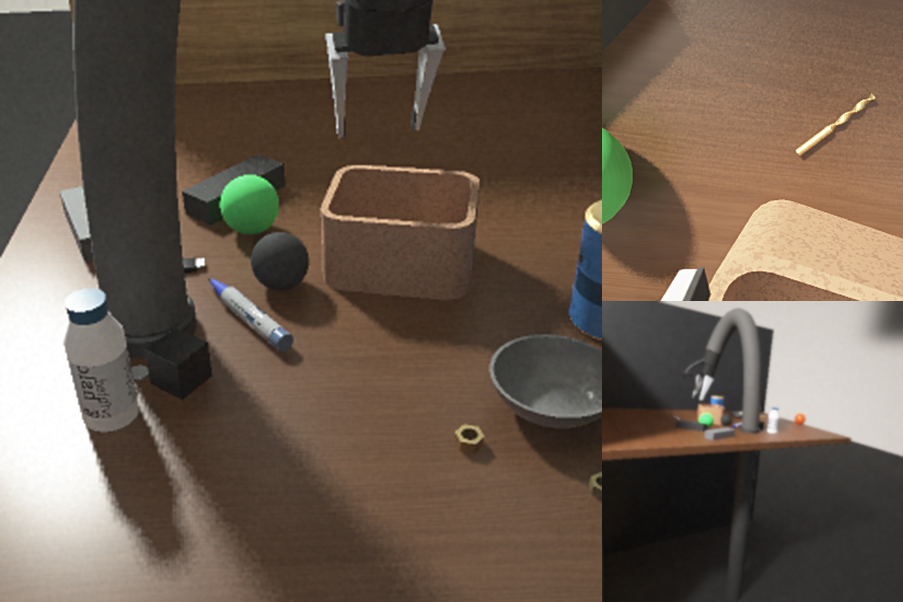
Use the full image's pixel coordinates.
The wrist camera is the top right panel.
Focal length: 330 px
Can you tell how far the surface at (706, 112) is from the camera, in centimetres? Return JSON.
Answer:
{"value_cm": 21.1}
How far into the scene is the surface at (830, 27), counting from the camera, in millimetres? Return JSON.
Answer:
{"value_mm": 189}
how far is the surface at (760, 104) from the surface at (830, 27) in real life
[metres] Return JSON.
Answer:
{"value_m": 0.060}
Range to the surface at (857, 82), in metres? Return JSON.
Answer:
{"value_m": 0.189}
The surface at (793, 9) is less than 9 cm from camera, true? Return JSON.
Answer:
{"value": false}
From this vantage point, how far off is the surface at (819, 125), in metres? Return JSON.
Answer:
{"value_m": 0.197}
